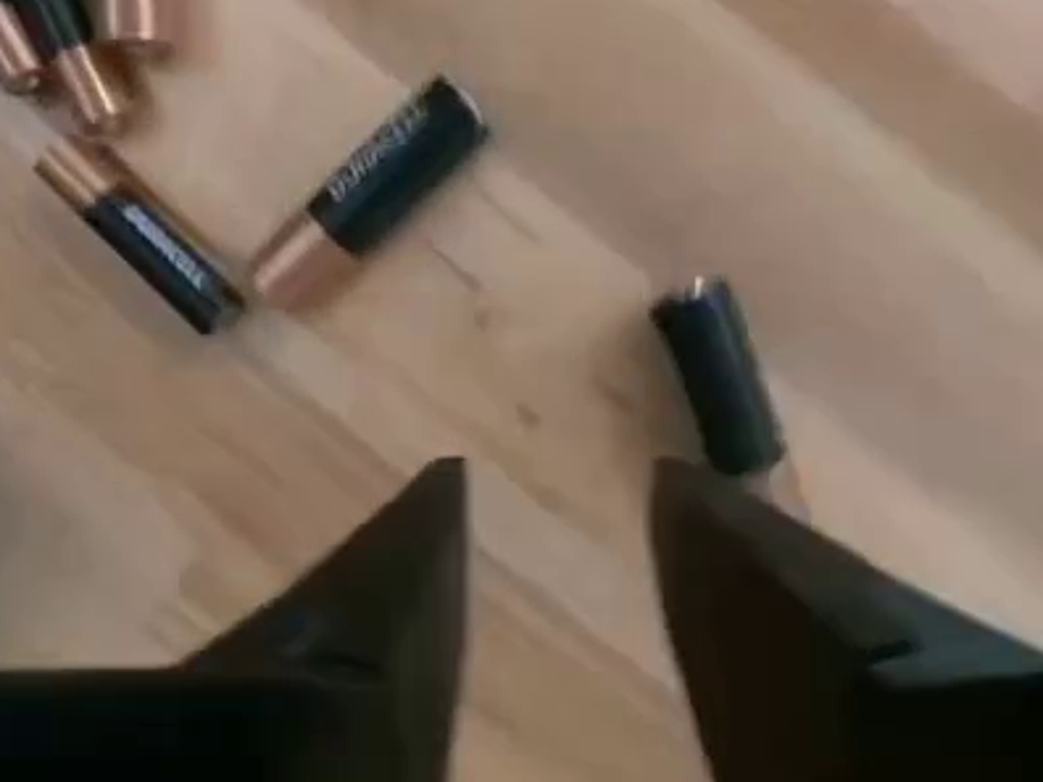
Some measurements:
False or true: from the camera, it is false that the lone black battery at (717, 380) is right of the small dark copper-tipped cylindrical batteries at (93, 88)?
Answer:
false
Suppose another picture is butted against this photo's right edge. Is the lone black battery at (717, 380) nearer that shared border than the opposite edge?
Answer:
yes
